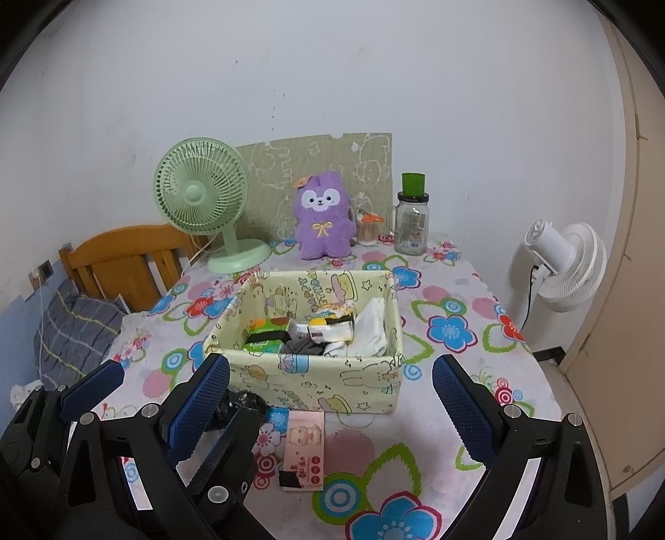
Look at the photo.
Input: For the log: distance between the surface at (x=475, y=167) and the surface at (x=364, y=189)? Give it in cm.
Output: 33.3
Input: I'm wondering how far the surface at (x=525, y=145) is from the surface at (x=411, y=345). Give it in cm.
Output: 71.8
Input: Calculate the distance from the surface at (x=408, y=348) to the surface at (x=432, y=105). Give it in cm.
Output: 60.3
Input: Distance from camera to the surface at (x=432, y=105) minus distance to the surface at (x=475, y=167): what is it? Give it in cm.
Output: -7.7
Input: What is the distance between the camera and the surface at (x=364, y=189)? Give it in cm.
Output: 64.9
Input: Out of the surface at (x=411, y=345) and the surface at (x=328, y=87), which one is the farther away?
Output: surface at (x=328, y=87)
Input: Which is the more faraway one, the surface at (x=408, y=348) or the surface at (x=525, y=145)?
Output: surface at (x=525, y=145)
